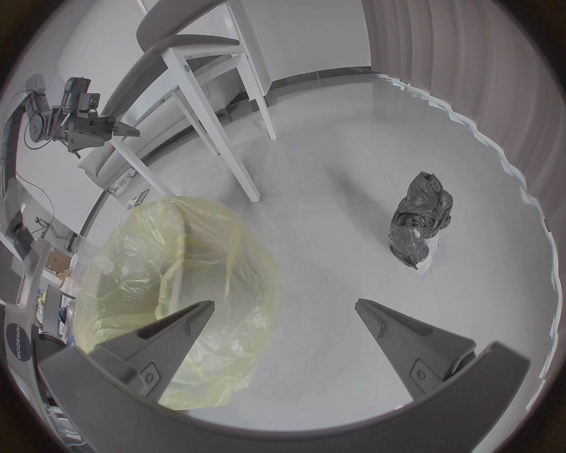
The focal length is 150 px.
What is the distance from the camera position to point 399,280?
0.20 m

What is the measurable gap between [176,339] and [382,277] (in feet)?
0.90

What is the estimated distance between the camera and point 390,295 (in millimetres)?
199

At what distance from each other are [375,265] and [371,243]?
0.04m

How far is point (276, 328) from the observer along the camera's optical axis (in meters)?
0.24

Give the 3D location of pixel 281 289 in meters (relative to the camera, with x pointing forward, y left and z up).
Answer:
(0.281, 0.003, -0.120)

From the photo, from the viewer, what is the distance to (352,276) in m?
0.24

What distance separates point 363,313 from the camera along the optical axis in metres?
0.08

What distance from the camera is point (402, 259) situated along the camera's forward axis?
212mm

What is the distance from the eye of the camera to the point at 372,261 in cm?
24.0

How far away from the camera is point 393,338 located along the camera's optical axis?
0.05 m

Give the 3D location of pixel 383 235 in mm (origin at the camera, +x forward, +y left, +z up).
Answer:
(253, -189, -17)

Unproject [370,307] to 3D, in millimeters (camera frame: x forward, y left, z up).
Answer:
(74, -50, -46)

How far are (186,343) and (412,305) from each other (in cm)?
28.2

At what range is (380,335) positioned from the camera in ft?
0.20
